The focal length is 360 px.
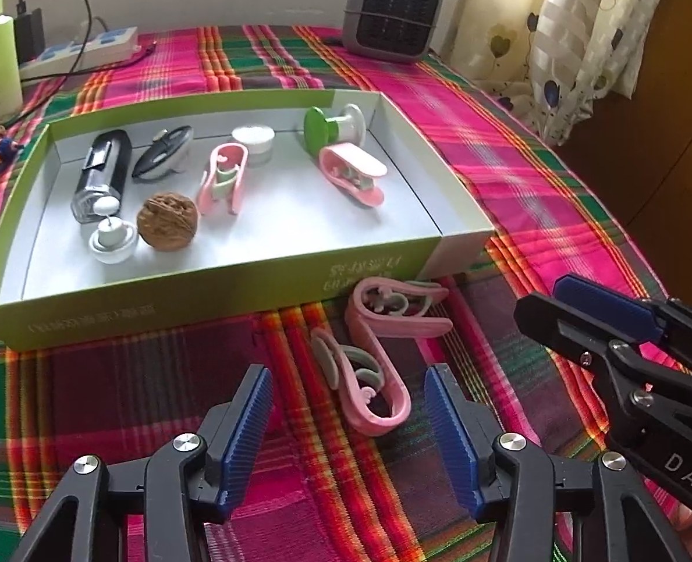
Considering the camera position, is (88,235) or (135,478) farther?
(88,235)

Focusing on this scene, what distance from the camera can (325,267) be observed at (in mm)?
141

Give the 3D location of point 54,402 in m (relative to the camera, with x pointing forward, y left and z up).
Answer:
(0.105, 0.120, -0.050)

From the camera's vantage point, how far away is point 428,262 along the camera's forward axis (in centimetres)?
16.7

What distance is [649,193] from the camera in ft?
2.269

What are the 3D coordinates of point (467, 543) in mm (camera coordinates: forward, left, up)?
(109, -48, -105)

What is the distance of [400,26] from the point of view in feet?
1.174

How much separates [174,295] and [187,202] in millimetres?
54

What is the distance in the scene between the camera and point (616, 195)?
78.0cm

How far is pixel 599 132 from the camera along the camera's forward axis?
2.483 feet

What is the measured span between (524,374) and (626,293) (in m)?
0.151

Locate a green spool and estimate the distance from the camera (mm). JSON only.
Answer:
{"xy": [330, 128], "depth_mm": 209}

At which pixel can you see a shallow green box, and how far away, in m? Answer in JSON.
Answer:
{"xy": [209, 302], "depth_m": 0.133}

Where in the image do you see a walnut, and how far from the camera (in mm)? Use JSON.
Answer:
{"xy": [168, 223], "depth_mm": 145}

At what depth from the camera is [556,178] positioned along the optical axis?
30.5cm

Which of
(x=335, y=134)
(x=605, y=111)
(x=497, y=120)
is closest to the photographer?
(x=335, y=134)

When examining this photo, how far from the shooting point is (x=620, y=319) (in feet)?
0.415

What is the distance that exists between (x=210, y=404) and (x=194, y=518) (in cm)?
7.3

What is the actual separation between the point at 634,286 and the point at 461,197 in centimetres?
19.8

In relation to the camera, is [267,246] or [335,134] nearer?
[267,246]
